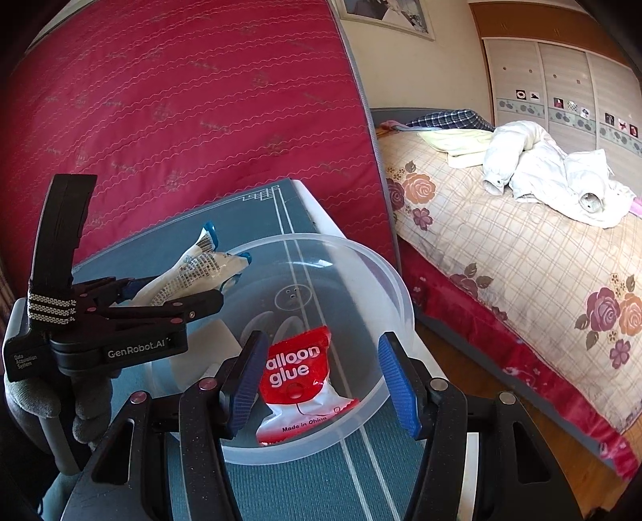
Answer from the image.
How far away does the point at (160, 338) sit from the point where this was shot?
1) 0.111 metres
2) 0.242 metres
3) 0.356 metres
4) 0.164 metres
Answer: 1)
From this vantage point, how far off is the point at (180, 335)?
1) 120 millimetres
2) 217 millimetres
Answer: 1)
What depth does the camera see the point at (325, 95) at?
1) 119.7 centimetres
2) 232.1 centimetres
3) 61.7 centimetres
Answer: 3)
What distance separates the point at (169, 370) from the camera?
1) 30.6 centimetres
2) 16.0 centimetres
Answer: 2)
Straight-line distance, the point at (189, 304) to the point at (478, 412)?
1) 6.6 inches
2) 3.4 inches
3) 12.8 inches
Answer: 1)
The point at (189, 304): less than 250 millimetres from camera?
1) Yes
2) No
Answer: 1)
